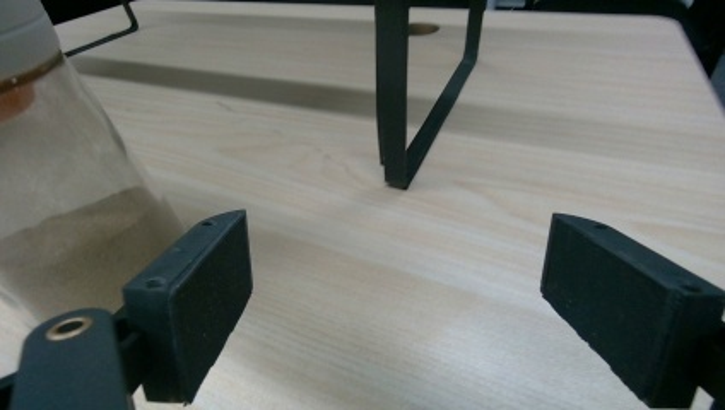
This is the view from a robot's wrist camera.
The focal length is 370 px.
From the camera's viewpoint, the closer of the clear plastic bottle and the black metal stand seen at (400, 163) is the clear plastic bottle.
